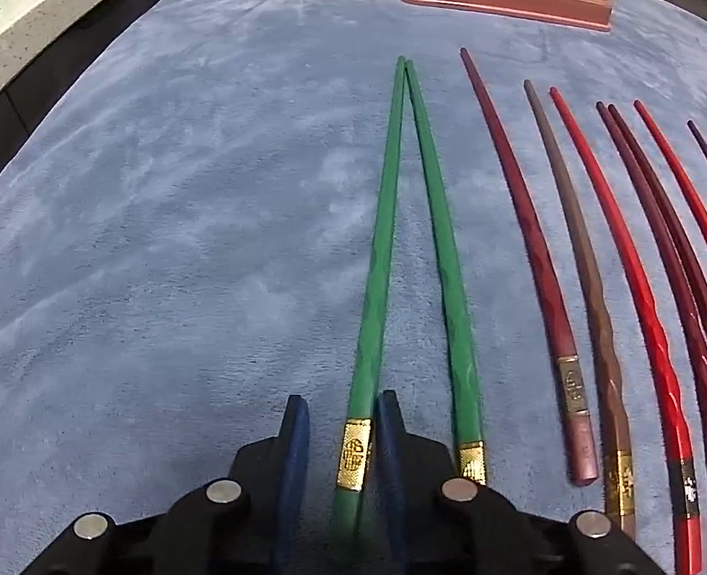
### Tell me which of the surface at 602,115 and the surface at 429,470 is more distant from the lens.
surface at 602,115

### Tell me which of the surface at 490,253 and the surface at 559,439 is more distant from the lens.
surface at 490,253

### the camera and the surface at 247,268 more than 200 mm apart? Return a boolean.
false

### Distance of the surface at 594,252 from the lens (millimeters)?
155

